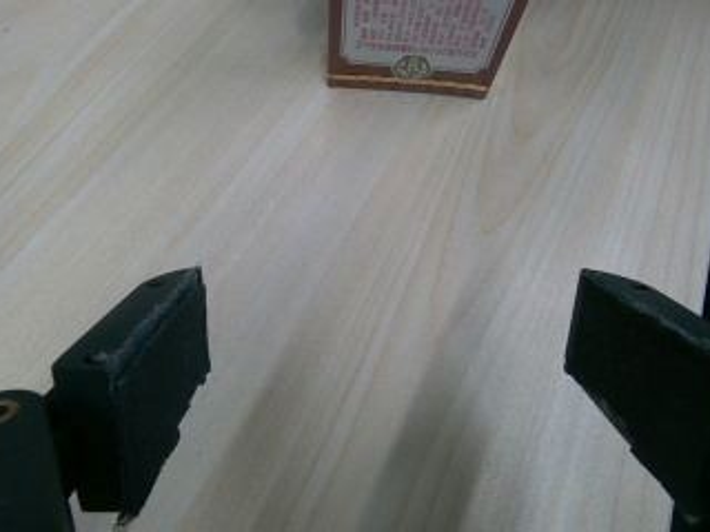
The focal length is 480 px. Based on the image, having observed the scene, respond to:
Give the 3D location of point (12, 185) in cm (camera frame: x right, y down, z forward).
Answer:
(-10.8, -2.6, 14.9)

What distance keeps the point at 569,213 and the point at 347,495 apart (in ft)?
0.367

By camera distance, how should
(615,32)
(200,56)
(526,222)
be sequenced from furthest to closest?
(615,32) → (200,56) → (526,222)

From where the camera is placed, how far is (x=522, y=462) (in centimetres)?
12.5

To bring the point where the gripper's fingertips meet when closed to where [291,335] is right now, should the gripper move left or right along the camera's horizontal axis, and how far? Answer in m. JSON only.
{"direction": "left", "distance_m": 0.025}

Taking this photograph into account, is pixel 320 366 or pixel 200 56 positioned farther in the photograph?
pixel 200 56

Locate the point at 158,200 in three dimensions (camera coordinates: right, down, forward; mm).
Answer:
(-62, -21, 151)

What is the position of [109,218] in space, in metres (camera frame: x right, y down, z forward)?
(-0.076, -0.015, 0.147)

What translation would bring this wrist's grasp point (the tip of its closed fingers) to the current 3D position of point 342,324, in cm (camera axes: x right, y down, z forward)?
(-1.1, 0.9, 2.4)

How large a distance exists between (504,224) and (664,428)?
3.63 inches

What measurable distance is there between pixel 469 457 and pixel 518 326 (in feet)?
0.132

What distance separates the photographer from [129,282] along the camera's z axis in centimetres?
13.8

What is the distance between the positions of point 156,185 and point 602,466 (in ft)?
0.501

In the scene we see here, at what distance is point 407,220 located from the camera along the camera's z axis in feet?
0.506

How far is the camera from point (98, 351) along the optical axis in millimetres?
65

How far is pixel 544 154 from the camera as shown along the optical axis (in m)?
0.170

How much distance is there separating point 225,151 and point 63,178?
0.052 metres

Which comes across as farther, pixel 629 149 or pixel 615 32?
pixel 615 32

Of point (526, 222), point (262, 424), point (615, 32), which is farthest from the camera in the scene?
point (615, 32)

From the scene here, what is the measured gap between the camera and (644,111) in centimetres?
18.3

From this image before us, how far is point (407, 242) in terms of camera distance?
5.93 inches

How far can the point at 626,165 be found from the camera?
17.1cm

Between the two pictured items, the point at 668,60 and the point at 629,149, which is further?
the point at 668,60

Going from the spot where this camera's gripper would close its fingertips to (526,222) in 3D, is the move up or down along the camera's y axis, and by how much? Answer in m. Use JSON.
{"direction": "up", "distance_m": 0.022}

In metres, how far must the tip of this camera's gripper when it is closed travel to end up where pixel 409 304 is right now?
0.030

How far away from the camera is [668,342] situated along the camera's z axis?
0.234ft

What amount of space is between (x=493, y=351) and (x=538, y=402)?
1.8 cm
